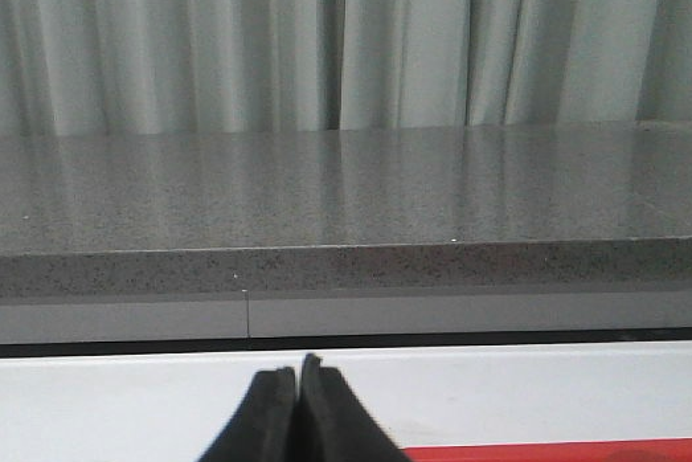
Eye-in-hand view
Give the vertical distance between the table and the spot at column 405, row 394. Its height is 0.000 m.
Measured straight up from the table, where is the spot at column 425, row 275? It's 0.070 m up.
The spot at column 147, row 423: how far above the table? Its height is 0.000 m.
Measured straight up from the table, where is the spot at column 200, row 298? Its height is 0.049 m.
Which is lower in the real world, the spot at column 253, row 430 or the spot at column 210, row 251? It's the spot at column 210, row 251.
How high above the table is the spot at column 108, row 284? It's 0.067 m up.
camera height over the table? It's 0.276 m up.
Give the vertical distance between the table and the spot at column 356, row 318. Its height is 0.026 m.
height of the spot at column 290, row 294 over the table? It's 0.051 m up.
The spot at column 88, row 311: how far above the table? It's 0.039 m up.
